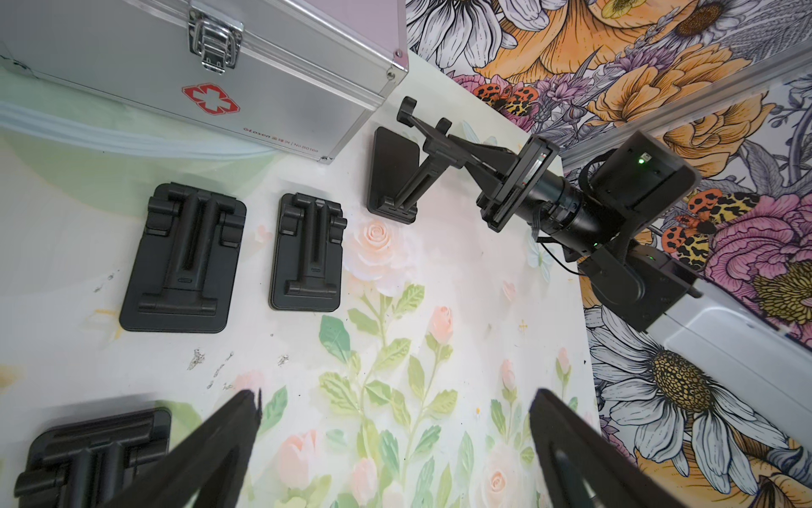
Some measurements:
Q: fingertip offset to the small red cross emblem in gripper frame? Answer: The fingertips will meet the small red cross emblem after a gripper-frame move of 15.7 cm to the left, 8.6 cm up and 20.0 cm forward.
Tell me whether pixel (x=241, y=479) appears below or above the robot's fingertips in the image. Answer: Pixel (x=241, y=479) appears below the robot's fingertips in the image.
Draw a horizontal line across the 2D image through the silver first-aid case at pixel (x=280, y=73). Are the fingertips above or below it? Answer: The fingertips appear below the silver first-aid case at pixel (x=280, y=73) in the 2D image.
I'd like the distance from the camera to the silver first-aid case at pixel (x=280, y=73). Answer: The scene depth at the silver first-aid case is 21.8 cm.
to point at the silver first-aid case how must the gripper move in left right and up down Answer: Depth aside, aligning with the silver first-aid case needs a move of 8.9 cm to the left and 10.0 cm up.
